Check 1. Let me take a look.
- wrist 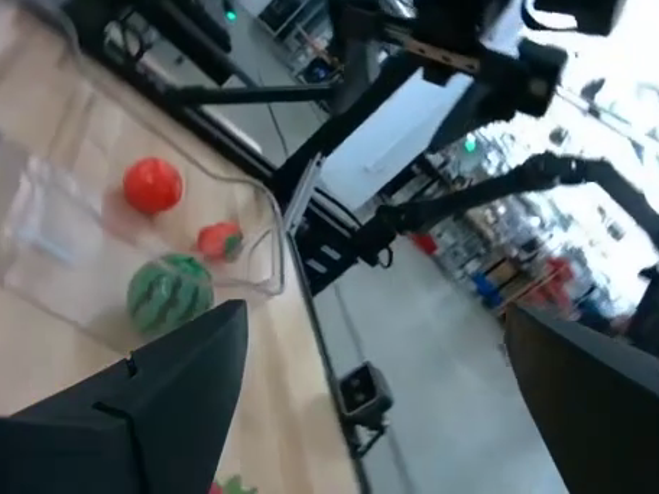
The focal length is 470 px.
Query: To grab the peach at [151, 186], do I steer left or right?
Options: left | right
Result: left
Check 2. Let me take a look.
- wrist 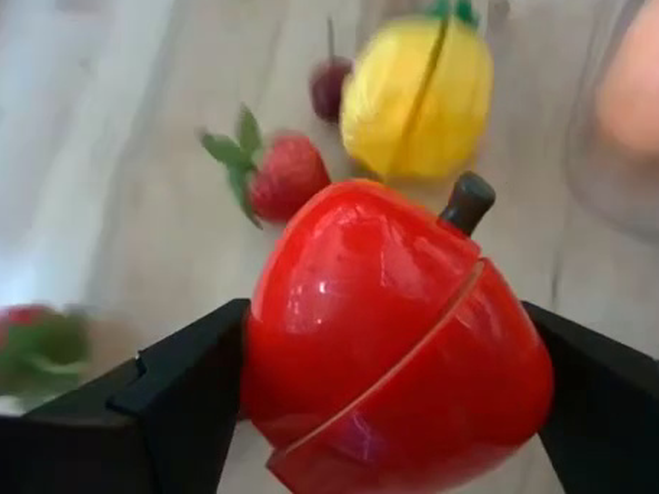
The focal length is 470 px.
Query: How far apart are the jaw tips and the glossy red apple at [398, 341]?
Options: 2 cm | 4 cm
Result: 4 cm
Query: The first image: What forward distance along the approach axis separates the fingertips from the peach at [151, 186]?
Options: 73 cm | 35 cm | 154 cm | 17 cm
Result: 35 cm
